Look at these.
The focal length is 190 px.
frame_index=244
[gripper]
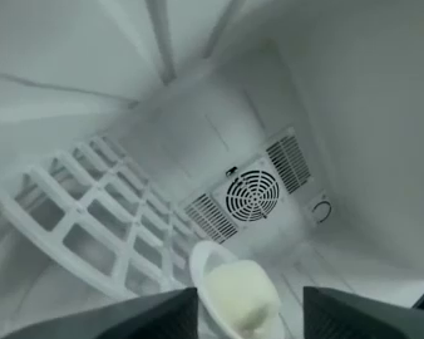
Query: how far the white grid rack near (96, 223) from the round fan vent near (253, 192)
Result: About 199 millimetres.
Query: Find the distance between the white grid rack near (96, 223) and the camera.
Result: About 99 millimetres.
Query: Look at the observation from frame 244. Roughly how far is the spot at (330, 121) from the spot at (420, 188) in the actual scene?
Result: About 134 millimetres.
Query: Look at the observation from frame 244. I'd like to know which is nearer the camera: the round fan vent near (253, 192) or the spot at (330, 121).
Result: The spot at (330, 121).
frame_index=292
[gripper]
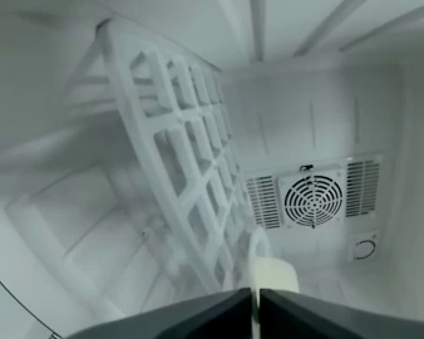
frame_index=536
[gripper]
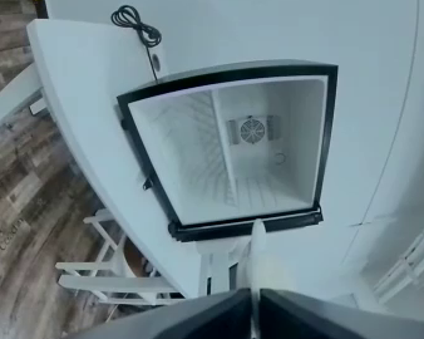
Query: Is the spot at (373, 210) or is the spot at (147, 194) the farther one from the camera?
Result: The spot at (373, 210).
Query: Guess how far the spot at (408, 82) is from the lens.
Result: About 773 millimetres.
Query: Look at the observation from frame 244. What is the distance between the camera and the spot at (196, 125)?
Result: About 228 millimetres.
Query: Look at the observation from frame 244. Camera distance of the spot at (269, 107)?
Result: About 232 millimetres.
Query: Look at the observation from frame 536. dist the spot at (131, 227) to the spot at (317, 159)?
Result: About 480 millimetres.
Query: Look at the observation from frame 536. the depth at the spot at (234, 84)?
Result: About 367 millimetres.
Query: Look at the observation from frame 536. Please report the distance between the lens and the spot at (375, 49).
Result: About 740 millimetres.
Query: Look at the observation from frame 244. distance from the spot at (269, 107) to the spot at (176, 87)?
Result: About 114 millimetres.
